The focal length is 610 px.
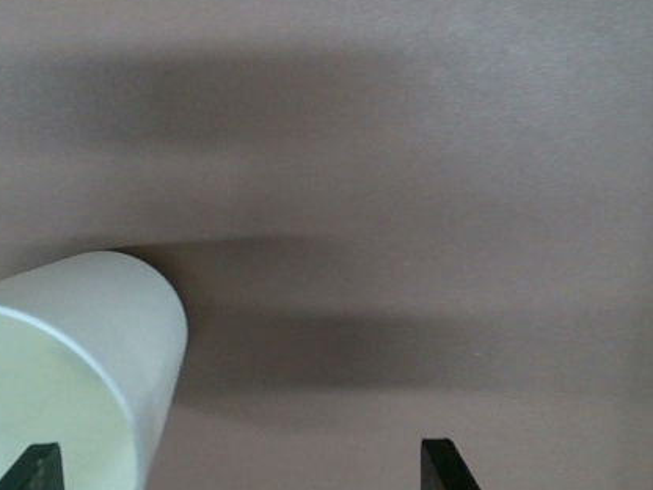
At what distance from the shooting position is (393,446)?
0.23 metres

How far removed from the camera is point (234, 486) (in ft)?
0.77

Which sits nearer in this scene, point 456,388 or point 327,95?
point 327,95

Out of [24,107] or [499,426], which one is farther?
[499,426]

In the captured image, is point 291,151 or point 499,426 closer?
point 291,151

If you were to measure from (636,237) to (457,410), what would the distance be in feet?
0.28

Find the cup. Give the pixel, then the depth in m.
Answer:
(44, 387), 0.201 m

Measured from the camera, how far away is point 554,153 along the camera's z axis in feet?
0.65

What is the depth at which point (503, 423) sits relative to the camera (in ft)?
0.73

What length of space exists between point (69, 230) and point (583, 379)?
188 millimetres

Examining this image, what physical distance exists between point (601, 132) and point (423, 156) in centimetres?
5.6

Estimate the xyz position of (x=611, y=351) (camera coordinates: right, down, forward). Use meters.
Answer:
(0.097, 0.036, 0.215)

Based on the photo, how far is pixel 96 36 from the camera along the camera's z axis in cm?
19.3

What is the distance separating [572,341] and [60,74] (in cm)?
19.6

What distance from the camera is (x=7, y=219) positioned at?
0.21 meters

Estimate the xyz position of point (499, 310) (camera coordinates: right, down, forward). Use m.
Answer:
(0.059, 0.022, 0.212)

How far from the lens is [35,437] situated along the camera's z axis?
0.19 meters

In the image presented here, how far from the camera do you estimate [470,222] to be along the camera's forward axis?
0.673ft
